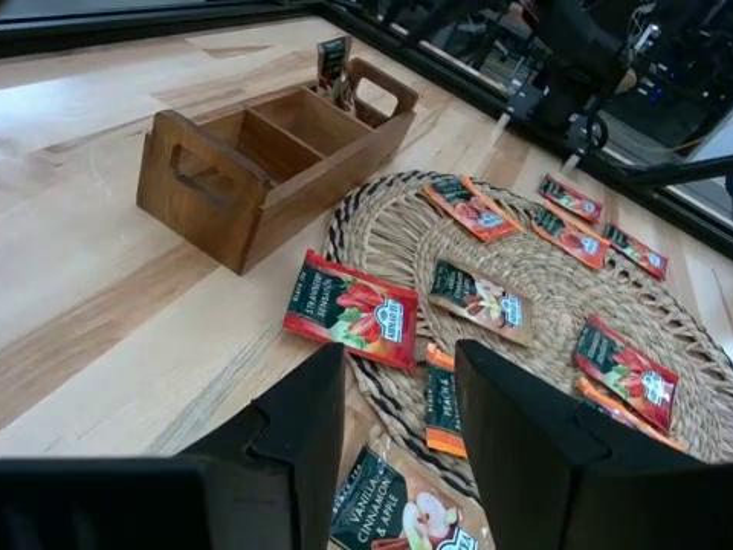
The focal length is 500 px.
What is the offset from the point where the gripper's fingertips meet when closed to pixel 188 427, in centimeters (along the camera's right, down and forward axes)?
(-8.2, 4.3, 9.4)

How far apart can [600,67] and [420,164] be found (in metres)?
0.291

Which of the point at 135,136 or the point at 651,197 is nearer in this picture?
the point at 135,136

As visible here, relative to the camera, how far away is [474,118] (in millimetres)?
653

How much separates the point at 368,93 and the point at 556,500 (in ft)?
1.792

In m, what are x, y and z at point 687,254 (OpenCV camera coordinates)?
(0.395, -0.025, 0.610)

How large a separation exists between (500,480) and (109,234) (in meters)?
0.247

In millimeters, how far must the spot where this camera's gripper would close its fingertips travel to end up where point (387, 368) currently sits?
158

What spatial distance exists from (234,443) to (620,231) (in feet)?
1.929

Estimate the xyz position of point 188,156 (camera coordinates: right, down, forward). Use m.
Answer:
(-0.095, -0.063, 0.264)

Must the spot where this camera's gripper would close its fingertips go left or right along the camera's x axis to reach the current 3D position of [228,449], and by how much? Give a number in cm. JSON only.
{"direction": "left", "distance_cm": 2.6}

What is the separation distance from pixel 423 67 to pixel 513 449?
706mm

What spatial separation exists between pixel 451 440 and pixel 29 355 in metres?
0.191

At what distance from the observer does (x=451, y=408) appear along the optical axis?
257 mm

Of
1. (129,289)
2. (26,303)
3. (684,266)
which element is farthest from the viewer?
(684,266)

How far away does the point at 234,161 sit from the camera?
0.246 m

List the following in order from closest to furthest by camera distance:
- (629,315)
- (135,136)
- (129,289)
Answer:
(129,289)
(135,136)
(629,315)

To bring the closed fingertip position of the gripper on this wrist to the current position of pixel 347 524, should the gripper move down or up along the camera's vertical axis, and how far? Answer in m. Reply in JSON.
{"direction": "down", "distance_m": 0.080}

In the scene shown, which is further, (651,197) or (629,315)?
(651,197)

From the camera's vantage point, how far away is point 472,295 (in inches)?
13.39

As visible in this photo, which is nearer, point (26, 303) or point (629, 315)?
point (26, 303)

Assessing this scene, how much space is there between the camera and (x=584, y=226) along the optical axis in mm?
506

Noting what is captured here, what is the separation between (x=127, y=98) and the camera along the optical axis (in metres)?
0.365

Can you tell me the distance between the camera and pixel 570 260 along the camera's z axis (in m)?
0.447

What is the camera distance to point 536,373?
315mm

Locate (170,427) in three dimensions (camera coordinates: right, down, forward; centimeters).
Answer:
(-8.1, 6.2, 20.1)

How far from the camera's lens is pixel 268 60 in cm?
52.2
